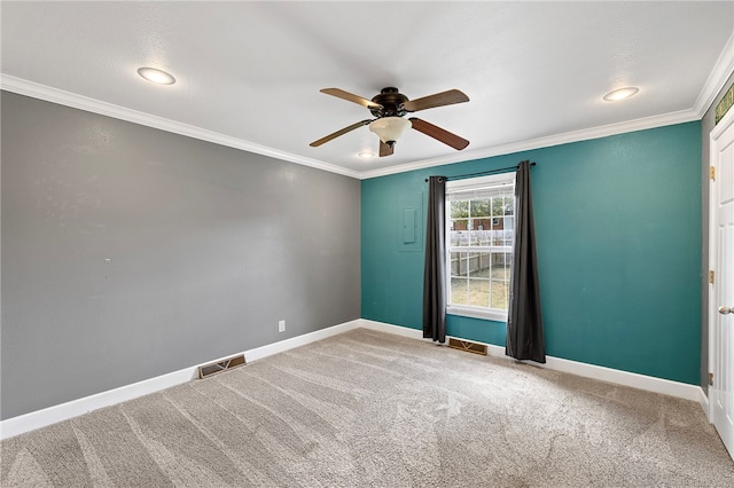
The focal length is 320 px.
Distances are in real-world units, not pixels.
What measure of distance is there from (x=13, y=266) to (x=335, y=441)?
2518 millimetres

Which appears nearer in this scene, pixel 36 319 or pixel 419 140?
pixel 36 319

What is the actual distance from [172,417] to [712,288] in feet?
13.5

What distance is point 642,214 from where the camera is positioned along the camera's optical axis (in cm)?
293

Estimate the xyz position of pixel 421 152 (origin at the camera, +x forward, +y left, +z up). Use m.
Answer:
(3.95, -0.66, 1.11)

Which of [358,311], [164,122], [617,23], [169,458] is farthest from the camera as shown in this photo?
[358,311]

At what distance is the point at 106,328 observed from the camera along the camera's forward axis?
2645 mm

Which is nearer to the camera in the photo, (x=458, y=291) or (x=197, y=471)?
(x=197, y=471)

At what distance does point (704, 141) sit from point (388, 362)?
340cm

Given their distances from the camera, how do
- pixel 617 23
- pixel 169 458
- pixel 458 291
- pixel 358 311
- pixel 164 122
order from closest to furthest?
pixel 617 23 < pixel 169 458 < pixel 164 122 < pixel 458 291 < pixel 358 311

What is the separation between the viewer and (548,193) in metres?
3.43

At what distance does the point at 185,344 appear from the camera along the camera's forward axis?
3.12 metres

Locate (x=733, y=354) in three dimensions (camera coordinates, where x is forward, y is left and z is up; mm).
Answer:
(1938, -2189, -661)

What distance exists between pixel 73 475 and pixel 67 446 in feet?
1.26

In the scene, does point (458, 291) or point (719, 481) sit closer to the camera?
point (719, 481)

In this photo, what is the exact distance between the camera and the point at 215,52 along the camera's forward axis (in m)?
1.88

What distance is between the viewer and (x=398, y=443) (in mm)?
2127

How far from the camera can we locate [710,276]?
2.41 m

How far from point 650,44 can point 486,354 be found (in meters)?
3.16

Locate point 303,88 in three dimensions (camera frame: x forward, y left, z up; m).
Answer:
(2.31, 0.45, 1.11)

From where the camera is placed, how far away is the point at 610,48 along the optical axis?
1834 millimetres

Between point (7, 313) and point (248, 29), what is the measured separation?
250 cm

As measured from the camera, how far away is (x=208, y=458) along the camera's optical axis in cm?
200
